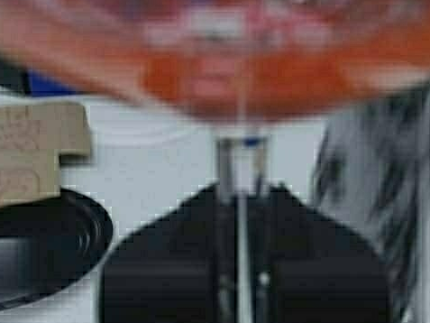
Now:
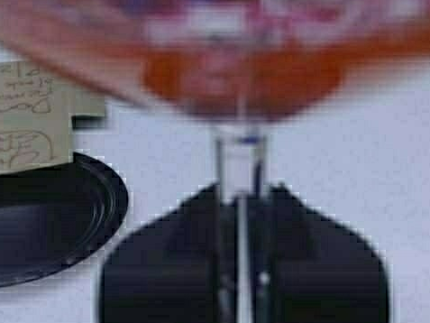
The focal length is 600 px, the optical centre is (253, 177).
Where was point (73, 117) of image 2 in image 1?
[59, 154]
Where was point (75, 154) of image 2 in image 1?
[61, 190]
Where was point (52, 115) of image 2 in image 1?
[39, 153]
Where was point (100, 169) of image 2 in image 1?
[86, 203]
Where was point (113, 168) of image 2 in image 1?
[98, 203]
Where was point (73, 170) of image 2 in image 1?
[59, 206]
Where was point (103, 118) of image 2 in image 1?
[88, 155]
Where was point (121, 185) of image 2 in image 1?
[106, 217]
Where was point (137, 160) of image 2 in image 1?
[122, 195]
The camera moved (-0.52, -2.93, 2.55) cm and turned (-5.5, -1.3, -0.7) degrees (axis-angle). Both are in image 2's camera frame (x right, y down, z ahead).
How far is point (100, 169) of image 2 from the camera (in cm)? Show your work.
Match in image 1: (86, 203)
Lens distortion: small
Corrected for the turn = (86, 203) rotated by (5.5, 1.3, 0.7) degrees = (101, 143)
Parallax in y = 143 − 169 = -26 px
Pixels from centre = 143 − 177 = -34 px
Depth = (focal length × move down − pixels from centre × move ahead) ÷ parallax = (600 × (-2.93) − (-34) × 2.55) ÷ (-26) = (-1758 − (-86.7)) ÷ (-26) = -1671.3 ÷ (-26) = 64.3 cm
